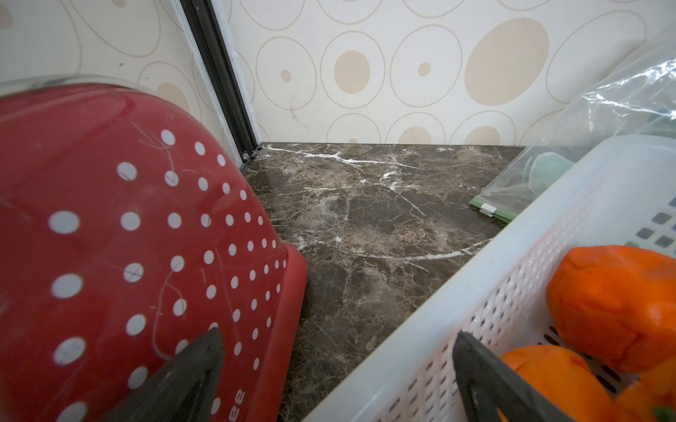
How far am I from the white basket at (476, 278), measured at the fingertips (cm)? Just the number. 8.0
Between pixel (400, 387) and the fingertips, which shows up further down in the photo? pixel (400, 387)
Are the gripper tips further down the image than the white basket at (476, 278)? yes
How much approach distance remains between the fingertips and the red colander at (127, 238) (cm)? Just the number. 0.6
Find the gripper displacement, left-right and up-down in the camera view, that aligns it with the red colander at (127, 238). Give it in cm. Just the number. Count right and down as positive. [-7.1, -4.3]
